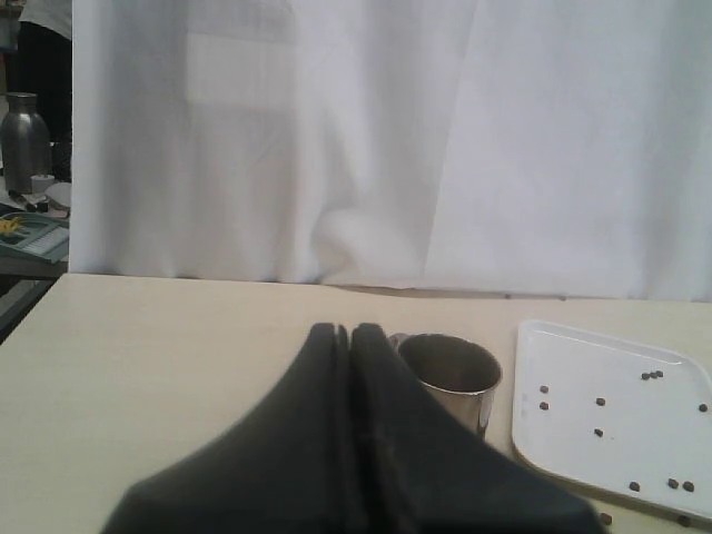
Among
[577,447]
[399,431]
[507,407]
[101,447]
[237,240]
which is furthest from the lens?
[237,240]

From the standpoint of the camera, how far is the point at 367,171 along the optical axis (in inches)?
25.76

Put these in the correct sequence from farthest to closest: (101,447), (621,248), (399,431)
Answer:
(621,248) → (101,447) → (399,431)

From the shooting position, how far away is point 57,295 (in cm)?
62.1

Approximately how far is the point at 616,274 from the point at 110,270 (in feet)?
2.168

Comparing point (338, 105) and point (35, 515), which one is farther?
point (338, 105)

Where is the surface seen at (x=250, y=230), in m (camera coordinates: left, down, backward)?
(0.126, -0.013, -0.673)

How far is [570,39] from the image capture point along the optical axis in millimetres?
640

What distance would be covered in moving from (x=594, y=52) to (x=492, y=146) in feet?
0.515

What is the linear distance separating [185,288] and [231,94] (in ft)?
0.781

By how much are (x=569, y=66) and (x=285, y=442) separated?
2.221 ft

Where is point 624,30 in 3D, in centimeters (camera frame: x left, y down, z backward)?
(-31.6, -24.6, -64.5)

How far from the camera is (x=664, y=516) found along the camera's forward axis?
0.404 metres

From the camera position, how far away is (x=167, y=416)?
1.484 ft

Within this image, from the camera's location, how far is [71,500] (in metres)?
0.367

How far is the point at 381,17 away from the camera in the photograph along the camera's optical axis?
601 mm

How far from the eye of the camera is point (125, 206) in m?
0.647

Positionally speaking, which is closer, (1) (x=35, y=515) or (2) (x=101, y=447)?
(1) (x=35, y=515)

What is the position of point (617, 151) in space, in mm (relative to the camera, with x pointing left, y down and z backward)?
(-331, -113, -693)

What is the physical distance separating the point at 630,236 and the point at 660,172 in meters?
0.089

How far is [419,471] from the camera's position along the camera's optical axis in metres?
0.063

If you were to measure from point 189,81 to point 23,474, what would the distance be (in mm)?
404

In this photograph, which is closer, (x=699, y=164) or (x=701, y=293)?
(x=699, y=164)
